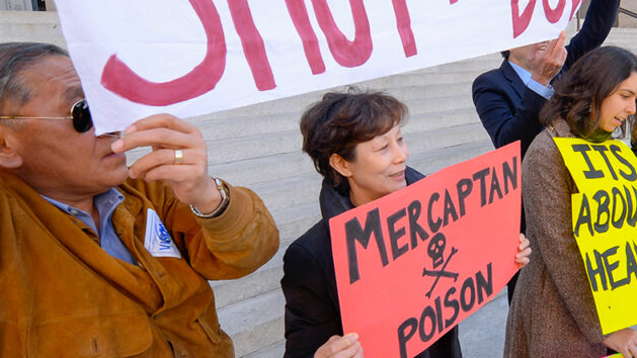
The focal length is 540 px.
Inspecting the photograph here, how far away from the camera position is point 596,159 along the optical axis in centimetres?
169

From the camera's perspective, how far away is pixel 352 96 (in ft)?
4.96

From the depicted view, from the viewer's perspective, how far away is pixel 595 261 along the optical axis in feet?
5.29

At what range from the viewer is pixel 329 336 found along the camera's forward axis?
151 centimetres

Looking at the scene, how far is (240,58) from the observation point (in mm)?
1302

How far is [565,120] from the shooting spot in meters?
1.77

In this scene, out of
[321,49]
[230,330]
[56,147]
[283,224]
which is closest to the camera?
[56,147]

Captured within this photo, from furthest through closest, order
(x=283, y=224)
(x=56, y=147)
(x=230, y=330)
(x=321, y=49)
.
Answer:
(x=283, y=224), (x=230, y=330), (x=321, y=49), (x=56, y=147)

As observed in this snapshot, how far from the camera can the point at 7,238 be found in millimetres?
1091

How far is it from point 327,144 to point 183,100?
0.43 metres

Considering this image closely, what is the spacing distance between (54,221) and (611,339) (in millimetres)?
1657

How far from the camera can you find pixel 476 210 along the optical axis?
1.53 meters

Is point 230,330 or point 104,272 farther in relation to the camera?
point 230,330

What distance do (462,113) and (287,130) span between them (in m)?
2.12

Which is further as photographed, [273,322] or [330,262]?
[273,322]

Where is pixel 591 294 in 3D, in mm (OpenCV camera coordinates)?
(933, 401, 1701)

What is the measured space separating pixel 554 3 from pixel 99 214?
183 cm

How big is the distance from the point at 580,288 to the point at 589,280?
0.09m

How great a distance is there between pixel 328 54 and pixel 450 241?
0.62m

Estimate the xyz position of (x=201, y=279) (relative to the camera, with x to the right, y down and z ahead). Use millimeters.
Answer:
(-259, 233, 1345)

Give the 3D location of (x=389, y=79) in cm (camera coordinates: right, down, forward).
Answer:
(92, -127, 670)

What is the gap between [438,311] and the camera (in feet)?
4.88

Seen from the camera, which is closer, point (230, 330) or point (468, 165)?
point (468, 165)
